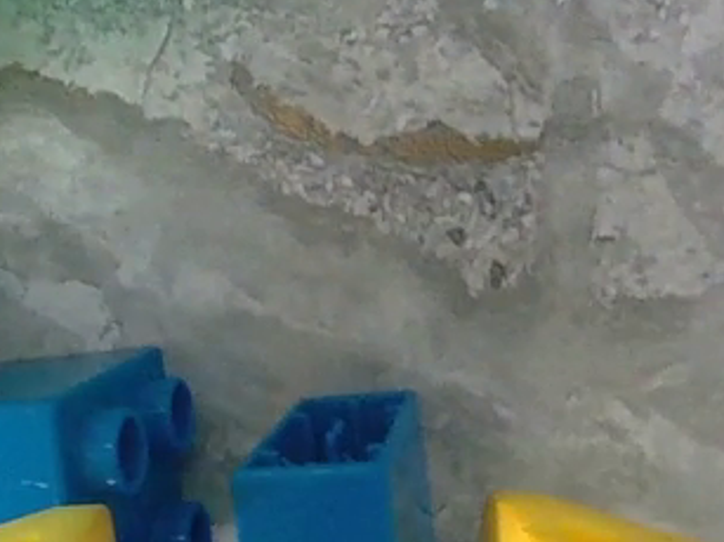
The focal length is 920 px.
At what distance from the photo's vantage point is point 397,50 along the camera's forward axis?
0.377 ft

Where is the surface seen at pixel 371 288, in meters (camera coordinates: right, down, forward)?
(0.001, 0.002, 0.118)

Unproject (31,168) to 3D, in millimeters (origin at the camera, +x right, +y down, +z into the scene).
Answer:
(-46, -14, 124)

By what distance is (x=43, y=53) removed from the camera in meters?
0.122

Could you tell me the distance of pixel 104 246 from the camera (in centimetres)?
12.3

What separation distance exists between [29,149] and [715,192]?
0.089 meters

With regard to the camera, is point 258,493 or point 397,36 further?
point 397,36

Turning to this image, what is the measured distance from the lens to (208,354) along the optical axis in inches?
4.83

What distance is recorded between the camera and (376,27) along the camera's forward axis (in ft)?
0.377

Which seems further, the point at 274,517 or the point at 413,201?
the point at 413,201

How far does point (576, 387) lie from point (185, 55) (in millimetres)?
65

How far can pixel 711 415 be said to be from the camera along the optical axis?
0.114 meters

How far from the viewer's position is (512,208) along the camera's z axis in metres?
0.115

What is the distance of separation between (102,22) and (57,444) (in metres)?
0.058

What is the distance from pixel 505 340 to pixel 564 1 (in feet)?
0.138

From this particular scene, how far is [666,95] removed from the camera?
4.36 inches

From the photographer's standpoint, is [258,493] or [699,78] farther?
[699,78]

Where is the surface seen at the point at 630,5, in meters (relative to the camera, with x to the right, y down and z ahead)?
(0.032, -0.032, 0.110)

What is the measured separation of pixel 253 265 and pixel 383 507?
0.044 meters

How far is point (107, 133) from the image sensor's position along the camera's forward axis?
12.2 centimetres

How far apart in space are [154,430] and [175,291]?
2.1cm
